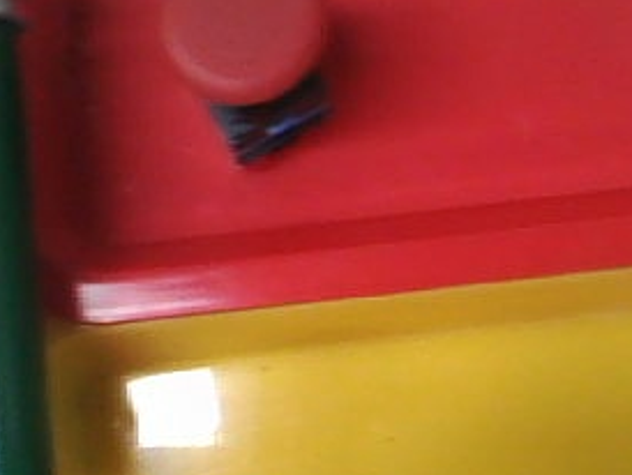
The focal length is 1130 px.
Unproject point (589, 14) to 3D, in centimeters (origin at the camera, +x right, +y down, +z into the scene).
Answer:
(7.9, -6.4, 33.9)

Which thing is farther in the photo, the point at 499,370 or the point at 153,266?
the point at 499,370

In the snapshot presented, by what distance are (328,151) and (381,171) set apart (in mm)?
16

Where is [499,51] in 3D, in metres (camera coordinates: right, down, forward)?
(0.053, -0.053, 0.337)

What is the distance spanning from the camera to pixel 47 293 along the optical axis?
0.297 meters

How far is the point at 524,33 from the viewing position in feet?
1.108

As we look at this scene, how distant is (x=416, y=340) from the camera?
0.324 metres

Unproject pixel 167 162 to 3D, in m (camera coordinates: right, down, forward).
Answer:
(-0.043, -0.022, 0.331)

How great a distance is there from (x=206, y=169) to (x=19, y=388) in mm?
97

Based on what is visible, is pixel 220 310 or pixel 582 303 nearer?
pixel 220 310

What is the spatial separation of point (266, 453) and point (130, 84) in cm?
11.4

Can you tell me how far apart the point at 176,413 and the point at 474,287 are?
9.2 centimetres

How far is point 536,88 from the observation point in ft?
1.100

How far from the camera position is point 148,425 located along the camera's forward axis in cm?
32.1

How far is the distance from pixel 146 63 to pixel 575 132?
126 millimetres

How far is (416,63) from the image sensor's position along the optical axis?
337mm

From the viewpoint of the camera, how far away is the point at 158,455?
1.050ft

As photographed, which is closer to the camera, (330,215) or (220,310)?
(220,310)

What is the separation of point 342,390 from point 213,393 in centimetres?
3.7

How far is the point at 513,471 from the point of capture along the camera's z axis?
320mm

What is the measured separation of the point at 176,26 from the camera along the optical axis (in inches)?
10.28
